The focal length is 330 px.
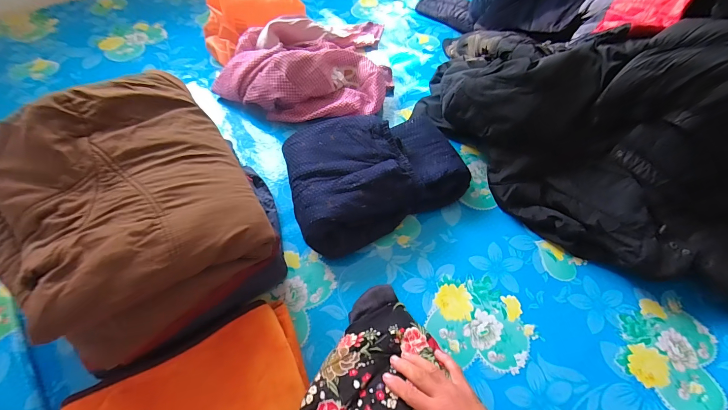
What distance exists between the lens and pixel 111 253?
1.199 feet

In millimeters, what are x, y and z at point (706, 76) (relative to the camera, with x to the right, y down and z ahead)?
(532, -200, 512)

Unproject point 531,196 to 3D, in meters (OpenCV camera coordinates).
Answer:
(0.346, -0.017, 0.681)

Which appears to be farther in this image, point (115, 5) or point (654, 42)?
point (115, 5)

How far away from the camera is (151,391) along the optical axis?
1.551 feet

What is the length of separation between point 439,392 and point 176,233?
15.08 inches

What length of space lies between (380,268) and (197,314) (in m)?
0.319

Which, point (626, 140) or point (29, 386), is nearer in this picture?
point (29, 386)

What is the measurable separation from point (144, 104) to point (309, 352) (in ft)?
1.510

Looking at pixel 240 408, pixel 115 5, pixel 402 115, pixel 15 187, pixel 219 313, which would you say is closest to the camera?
pixel 15 187

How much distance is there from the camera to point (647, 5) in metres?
0.625

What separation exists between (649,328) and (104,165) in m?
0.904

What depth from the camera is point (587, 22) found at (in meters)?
0.696

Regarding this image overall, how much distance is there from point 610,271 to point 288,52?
0.837 meters

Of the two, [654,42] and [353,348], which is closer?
[353,348]

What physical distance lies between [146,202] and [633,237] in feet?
2.550

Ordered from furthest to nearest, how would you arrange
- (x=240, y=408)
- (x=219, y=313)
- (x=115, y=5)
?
1. (x=115, y=5)
2. (x=219, y=313)
3. (x=240, y=408)

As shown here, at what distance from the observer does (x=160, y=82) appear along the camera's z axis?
1.711ft

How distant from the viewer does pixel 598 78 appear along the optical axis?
61.4cm

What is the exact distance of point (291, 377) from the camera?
50.3 cm

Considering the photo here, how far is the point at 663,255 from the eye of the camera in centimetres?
59.0

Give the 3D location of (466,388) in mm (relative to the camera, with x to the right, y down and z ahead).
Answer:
(137, 245, 440)

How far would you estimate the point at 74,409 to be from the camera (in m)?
0.449
